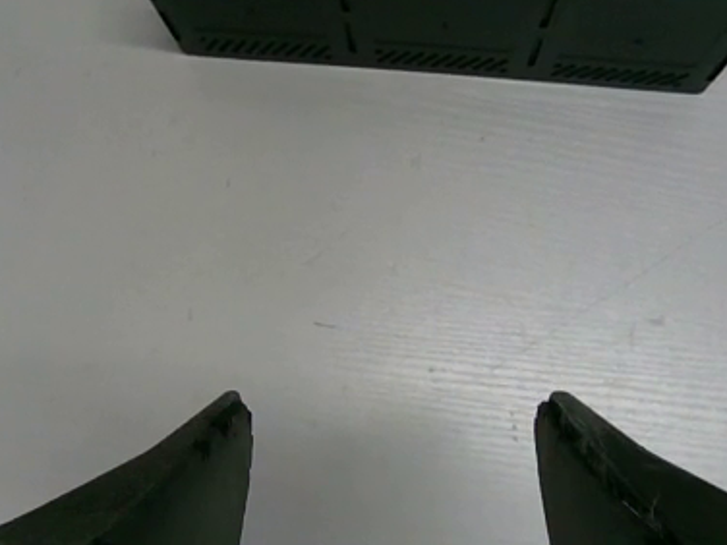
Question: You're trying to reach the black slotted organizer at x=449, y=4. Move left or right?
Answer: right

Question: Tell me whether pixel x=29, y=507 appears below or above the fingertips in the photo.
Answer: below

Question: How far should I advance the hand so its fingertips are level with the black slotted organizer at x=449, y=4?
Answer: 8.0 inches

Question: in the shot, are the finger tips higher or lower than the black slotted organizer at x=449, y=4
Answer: lower

